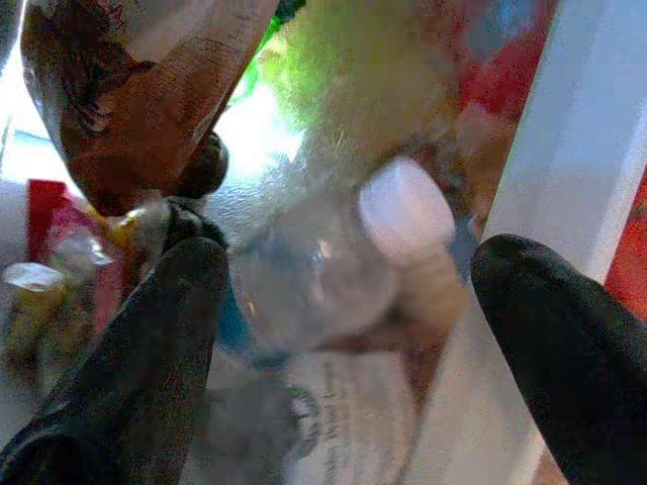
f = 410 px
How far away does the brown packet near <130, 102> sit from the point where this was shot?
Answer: The brown packet near <130, 102> sits about 11 in away.
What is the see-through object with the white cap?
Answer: A clear plastic bottle
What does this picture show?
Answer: A blurry close-up of a gripper's two dark fingers near assorted items, including packets and a clear container, beside a long pale edge.
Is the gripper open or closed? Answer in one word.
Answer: Open
